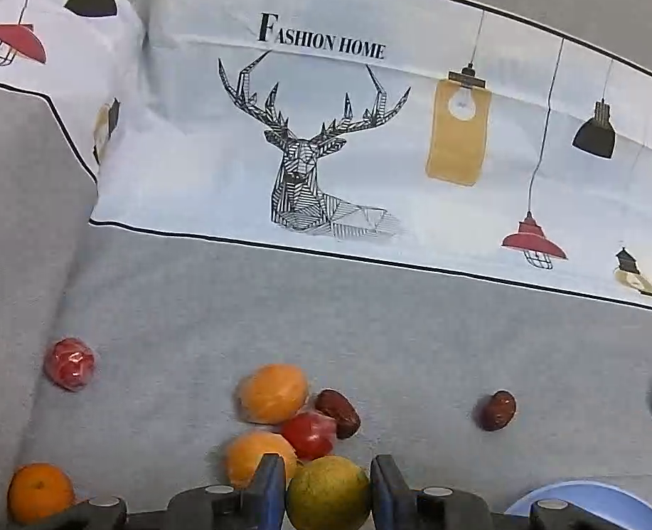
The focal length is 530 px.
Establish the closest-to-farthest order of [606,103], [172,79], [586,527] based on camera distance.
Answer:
[586,527], [172,79], [606,103]

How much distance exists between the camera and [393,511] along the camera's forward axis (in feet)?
0.345

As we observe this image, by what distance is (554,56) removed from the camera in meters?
0.520

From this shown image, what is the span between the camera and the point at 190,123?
20.46 inches

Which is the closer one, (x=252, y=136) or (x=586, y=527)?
(x=586, y=527)

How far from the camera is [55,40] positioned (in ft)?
1.213

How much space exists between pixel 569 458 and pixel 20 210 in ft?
1.357

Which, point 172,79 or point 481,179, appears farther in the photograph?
point 481,179

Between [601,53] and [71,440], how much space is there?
2.072 ft

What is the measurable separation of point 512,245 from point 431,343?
0.191 m

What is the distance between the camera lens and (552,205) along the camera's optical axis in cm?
56.9

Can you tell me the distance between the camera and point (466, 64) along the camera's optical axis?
52.3cm

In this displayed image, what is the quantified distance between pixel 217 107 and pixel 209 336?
26.1 cm

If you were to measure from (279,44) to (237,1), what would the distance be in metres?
0.062

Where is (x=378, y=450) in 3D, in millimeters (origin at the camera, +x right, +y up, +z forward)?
(34, -118, 324)

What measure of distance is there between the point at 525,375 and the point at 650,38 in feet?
1.454

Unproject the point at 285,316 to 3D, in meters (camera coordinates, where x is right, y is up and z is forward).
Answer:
(-0.031, -0.039, 0.397)

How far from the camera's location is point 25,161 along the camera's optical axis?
29.7 centimetres

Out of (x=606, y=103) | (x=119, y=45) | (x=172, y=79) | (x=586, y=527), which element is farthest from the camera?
(x=606, y=103)

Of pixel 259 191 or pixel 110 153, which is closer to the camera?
pixel 110 153

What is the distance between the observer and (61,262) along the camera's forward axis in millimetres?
331

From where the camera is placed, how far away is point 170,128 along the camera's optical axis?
0.517 meters

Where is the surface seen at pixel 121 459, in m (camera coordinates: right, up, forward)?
(-0.121, -0.111, 0.279)
